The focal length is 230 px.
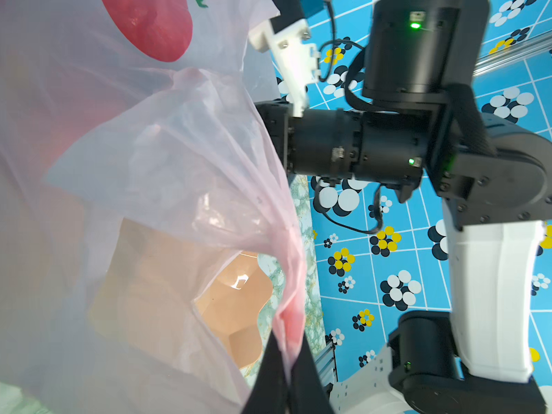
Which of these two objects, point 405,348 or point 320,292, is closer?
point 405,348

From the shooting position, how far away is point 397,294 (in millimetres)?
710

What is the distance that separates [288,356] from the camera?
71 millimetres

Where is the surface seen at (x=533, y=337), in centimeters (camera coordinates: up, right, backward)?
(-29.3, 61.9, -54.4)

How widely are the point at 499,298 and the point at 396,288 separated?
573 millimetres

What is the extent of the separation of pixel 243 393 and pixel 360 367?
0.670 m

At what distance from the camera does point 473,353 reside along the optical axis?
0.744 feet

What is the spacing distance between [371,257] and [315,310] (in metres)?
0.242

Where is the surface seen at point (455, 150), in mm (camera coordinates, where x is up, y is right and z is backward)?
(34, 116, -142)

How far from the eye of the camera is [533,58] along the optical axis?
23.40 inches

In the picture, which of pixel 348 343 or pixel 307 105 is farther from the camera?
pixel 348 343

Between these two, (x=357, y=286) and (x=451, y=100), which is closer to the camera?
(x=451, y=100)

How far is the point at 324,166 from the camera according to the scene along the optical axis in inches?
7.15

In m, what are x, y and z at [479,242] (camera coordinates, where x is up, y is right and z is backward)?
(-0.027, 0.163, -0.180)

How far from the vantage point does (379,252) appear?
753 mm

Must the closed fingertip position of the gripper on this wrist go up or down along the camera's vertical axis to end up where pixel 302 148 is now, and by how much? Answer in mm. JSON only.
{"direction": "up", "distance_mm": 88}

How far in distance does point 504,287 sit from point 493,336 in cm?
5.4

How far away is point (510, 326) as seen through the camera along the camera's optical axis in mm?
203

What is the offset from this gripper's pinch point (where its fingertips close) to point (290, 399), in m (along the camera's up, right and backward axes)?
(-0.001, 0.000, 0.035)

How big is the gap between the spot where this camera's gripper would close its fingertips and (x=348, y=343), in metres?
0.797

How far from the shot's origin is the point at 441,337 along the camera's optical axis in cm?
26.4

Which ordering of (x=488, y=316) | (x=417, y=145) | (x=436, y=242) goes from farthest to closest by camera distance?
(x=436, y=242) > (x=488, y=316) > (x=417, y=145)

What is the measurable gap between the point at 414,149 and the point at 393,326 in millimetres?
707

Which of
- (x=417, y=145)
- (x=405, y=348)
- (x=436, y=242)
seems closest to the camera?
(x=417, y=145)

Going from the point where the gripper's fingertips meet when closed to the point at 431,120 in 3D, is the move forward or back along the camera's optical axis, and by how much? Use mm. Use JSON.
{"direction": "forward", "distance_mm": 61}

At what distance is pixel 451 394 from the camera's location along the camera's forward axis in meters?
0.232

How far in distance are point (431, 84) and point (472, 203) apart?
86 mm
